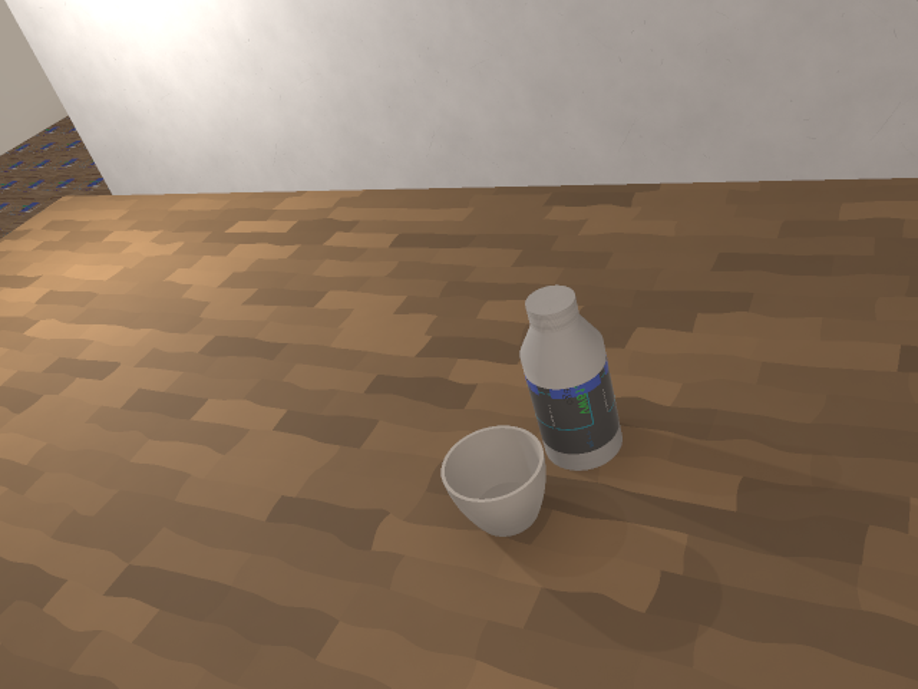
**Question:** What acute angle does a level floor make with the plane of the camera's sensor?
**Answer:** About 55°.

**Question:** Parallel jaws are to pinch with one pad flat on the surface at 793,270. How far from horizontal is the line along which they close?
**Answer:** About 90°.

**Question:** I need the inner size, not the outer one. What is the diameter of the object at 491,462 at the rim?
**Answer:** About 2.3in.

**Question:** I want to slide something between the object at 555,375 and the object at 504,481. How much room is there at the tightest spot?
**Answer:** About 0.6in.

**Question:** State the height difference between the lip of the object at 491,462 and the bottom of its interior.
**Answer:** About 1.5in.

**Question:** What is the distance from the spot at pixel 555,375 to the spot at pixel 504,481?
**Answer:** About 3.5in.

